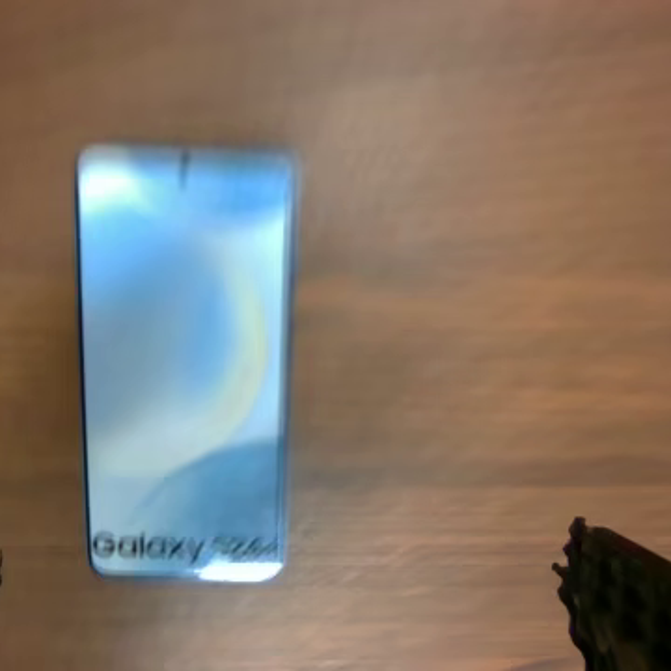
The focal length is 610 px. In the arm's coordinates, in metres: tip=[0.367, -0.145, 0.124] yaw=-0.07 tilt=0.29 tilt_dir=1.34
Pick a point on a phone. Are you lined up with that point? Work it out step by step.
Phone: pixel (185, 230)
Where the gripper would land: (265, 367)
Gap right in the image ≈ -0.029 m
Gap up in the image ≈ 0.049 m
Image right, in the arm's axes = (cos(yaw), sin(yaw)) = (cos(-0.07), sin(-0.07)) = (0.998, -0.070)
Image up, in the arm's axes = (-sin(yaw), cos(yaw)) = (0.070, 0.998)
Move = gap right × image right + gap up × image up = -0.029 × (0.998, -0.070) + 0.049 × (0.070, 0.998) = (-0.026, 0.051) m
Target = tip + move = (0.367, -0.145) + (-0.026, 0.051) = (0.341, -0.094) m
Length of the move = √((-0.026)² + 0.051²) = 0.057 m
Lined up (within 0.02 m)? 0.057 ≥ 0.02, so no
